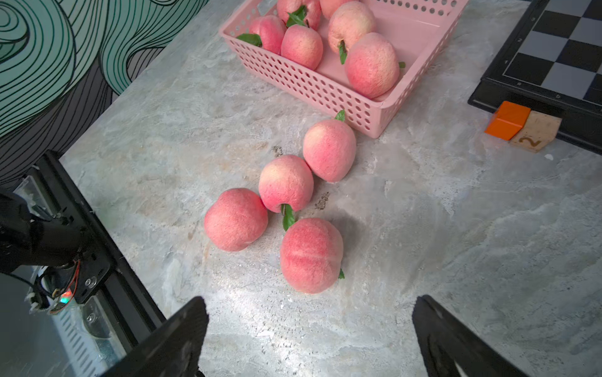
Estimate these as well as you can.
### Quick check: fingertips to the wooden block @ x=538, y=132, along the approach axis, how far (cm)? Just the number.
18

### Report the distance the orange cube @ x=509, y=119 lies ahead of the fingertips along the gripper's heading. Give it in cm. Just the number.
20

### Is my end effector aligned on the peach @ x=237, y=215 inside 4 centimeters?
No.

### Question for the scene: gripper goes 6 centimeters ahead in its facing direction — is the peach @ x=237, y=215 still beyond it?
Yes.

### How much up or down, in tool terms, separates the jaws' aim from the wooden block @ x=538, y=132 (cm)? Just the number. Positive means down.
-3

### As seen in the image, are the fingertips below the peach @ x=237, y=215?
Yes.

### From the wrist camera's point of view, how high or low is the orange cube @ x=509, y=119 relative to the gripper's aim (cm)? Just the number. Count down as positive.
-4

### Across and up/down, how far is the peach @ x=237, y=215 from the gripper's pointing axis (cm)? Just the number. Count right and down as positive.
[-8, 6]

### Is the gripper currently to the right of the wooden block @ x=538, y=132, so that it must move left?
No.

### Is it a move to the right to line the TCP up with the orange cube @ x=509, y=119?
Yes.

